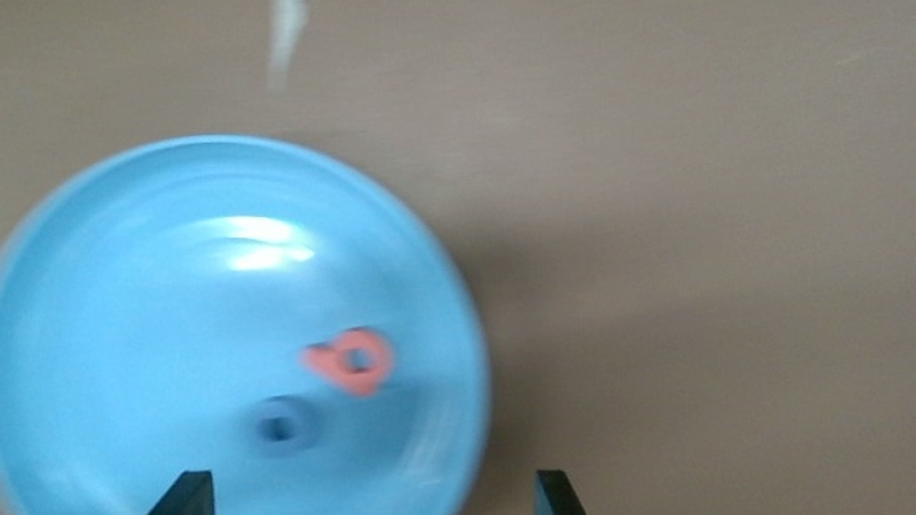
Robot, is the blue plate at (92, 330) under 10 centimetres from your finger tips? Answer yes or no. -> No
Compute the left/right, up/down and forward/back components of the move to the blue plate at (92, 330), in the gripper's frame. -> Left: 12.0 centimetres, then up: 2.5 centimetres, then forward: 8.6 centimetres
